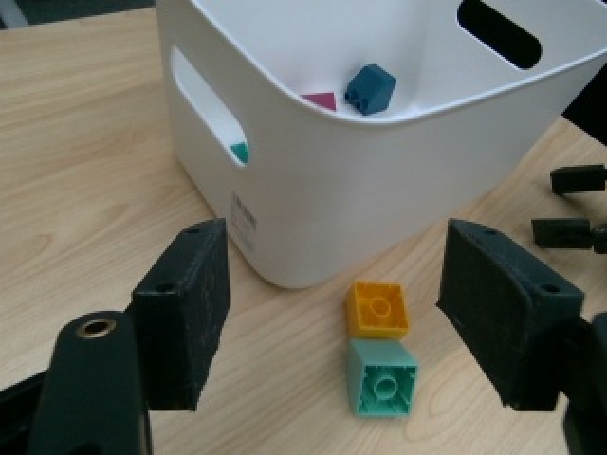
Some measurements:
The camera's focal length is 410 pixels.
Prompt: how wide is the orange block at [374, 300], more than 24 mm? Reply YES or NO.
Response: YES

Prompt: gripper aperture needed for the green block at [380, 364]? Measure in millimeters.
Response: 37 mm

Prompt: Which is further into the scene, the white bin or the orange block at [374, 300]?
Response: the orange block

